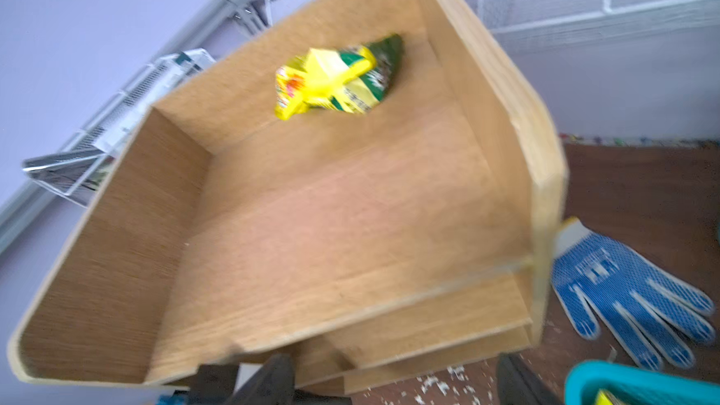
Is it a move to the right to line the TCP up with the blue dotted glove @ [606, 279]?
Yes.

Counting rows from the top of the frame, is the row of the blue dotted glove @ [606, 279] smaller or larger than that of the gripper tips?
Smaller.

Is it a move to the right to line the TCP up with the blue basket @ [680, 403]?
Yes.

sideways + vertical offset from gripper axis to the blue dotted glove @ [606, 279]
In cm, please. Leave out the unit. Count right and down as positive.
31, 17

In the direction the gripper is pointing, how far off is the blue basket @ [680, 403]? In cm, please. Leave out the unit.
10

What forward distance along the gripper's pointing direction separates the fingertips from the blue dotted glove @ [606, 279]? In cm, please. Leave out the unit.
26

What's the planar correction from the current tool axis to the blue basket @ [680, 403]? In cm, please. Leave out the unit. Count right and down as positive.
28, 18

